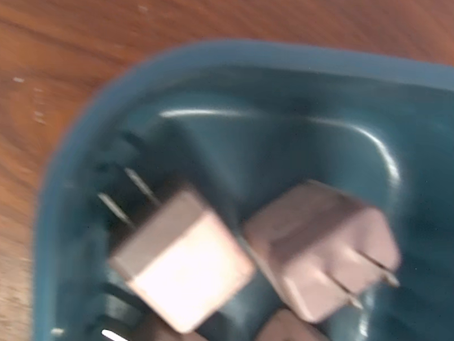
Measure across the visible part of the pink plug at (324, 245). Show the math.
Real span ≈ 4.7 cm
Endpoints: (295, 186), (352, 301)
Span in pixels = √((352 − 295)² + (301 − 186)²) = 128 px
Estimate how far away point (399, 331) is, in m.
0.18
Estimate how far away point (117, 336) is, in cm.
16.2
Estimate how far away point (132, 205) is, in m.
0.16
